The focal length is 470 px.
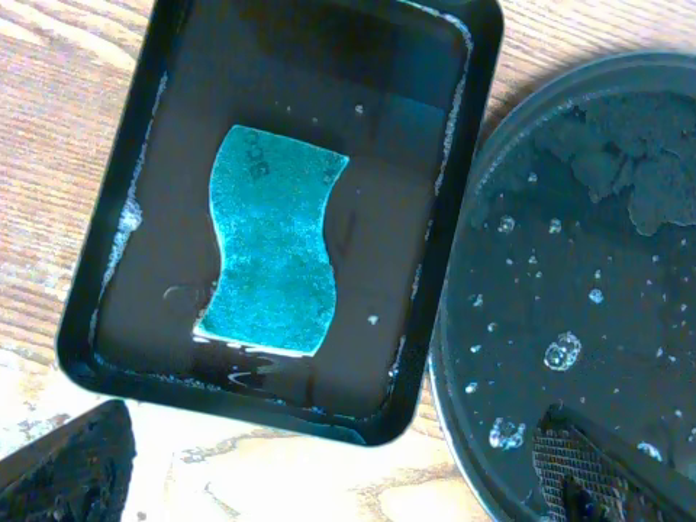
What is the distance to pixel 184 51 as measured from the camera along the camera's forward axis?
272 mm

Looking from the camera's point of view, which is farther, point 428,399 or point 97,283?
point 428,399

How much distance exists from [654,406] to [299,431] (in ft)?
0.814

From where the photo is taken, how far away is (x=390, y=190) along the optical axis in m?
0.295

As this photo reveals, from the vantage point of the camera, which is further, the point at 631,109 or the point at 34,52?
the point at 631,109

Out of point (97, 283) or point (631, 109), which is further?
point (631, 109)

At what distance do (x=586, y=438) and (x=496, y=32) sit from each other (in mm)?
262

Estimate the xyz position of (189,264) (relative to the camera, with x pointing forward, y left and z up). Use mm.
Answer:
(269, 92, -2)

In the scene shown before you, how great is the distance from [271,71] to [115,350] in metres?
0.186

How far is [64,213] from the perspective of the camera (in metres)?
0.261

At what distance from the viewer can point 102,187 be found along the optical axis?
0.231 metres

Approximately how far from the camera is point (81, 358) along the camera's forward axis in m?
0.245

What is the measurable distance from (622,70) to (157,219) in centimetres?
31.4

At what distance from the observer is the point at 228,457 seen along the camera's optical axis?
275 millimetres

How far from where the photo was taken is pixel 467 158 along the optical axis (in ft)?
0.931

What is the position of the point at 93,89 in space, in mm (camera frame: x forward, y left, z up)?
(266, 147, 99)

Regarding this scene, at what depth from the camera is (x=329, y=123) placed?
28.8cm

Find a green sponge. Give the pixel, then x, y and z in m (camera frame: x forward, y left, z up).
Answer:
(274,238), at (0.272, 0.042, 0.013)
